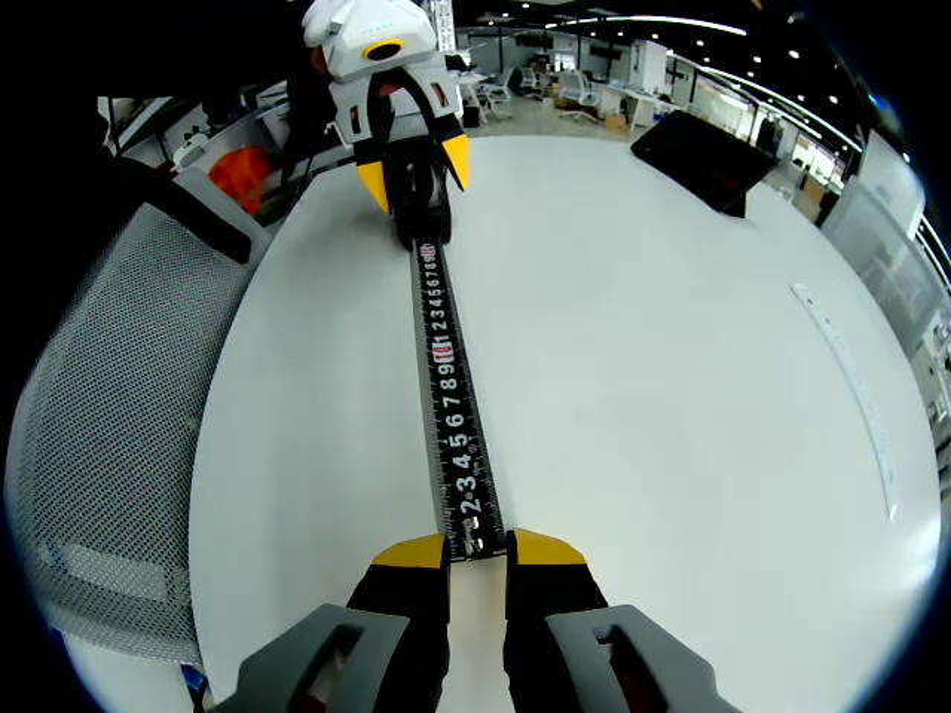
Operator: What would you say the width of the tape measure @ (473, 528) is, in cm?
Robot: approx. 2.5 centimeters
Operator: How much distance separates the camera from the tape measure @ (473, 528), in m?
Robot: approx. 0.115 meters
